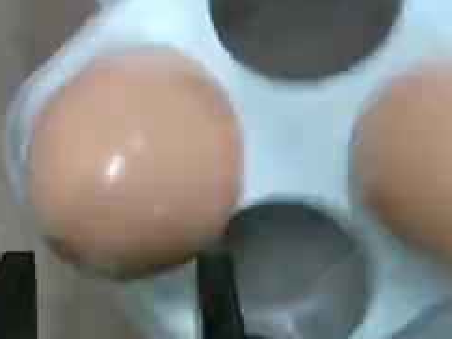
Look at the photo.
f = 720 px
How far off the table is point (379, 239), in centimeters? 4.8 cm.
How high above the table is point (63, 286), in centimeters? 0.0 cm.
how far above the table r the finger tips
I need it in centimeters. 3.8 cm.
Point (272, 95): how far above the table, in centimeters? 4.4 cm.
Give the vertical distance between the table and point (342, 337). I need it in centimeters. 4.7 cm.
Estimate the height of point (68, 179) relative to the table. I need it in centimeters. 6.4 cm.
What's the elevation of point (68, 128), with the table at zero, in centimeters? 6.0 cm.
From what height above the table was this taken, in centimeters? 17.9 cm.
